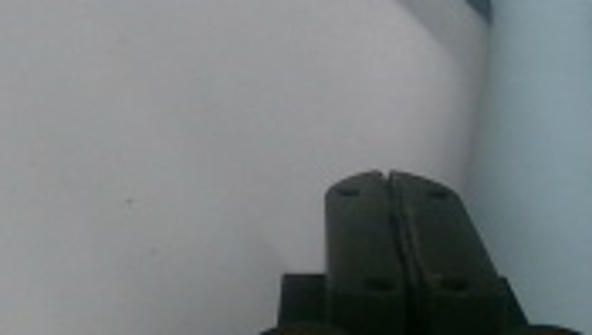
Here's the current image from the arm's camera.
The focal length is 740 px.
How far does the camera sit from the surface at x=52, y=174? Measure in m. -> Seen from the camera, the surface at x=52, y=174 lies at a depth of 0.130 m.
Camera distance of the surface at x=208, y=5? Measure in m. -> Seen from the camera, the surface at x=208, y=5 lies at a depth of 0.156 m.
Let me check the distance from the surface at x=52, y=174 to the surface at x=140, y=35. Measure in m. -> Taking depth into account, the surface at x=52, y=174 and the surface at x=140, y=35 are 0.036 m apart.
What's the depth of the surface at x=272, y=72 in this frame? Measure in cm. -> The surface at x=272, y=72 sits 14.6 cm from the camera.
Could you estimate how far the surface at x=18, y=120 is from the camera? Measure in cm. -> The range from the camera to the surface at x=18, y=120 is 13.6 cm.
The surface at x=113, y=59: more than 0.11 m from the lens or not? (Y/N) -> Y
